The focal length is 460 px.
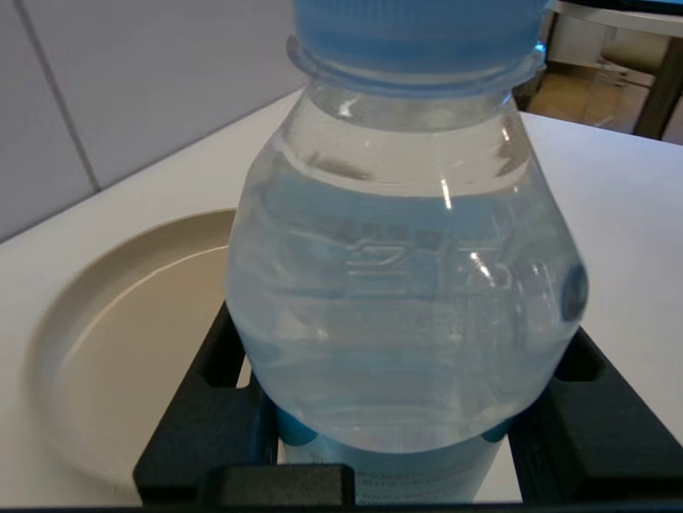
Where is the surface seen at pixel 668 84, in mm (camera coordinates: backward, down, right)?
(-1158, -442, 840)

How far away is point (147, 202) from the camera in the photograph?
1.434 ft

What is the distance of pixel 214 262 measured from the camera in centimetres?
35.2

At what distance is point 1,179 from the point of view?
1.234 ft

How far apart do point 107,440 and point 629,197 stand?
0.46 metres

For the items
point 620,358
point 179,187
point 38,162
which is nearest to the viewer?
point 620,358

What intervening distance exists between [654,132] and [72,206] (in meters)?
1.40

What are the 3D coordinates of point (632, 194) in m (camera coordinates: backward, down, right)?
(-0.429, -0.059, 0.277)

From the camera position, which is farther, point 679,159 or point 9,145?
point 679,159

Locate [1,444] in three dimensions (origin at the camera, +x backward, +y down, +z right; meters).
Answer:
(-0.247, 0.101, -0.184)

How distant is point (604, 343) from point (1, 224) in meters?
0.47

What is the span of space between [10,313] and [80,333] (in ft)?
0.25

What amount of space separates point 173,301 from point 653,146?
52.5cm

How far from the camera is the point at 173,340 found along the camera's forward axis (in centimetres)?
29.3

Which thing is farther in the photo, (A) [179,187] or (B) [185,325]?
(A) [179,187]

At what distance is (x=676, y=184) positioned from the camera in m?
0.44

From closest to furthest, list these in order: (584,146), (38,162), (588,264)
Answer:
1. (588,264)
2. (38,162)
3. (584,146)

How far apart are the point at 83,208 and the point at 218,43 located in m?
0.23

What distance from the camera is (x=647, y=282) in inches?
13.21

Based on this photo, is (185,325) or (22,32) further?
(22,32)

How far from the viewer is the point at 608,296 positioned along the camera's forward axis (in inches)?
12.80

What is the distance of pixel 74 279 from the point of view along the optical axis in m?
0.30

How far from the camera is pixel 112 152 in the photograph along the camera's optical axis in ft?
1.48
